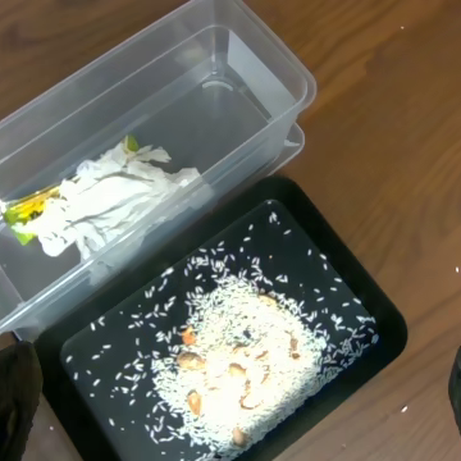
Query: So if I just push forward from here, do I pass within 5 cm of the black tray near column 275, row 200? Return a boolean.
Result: False
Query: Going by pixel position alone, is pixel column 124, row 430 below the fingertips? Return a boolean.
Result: True
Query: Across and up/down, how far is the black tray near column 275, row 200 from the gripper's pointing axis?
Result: 3.3 cm to the right and 7.3 cm down
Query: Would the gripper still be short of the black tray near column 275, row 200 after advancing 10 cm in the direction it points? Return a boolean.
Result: True
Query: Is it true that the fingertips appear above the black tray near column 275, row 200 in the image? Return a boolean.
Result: False
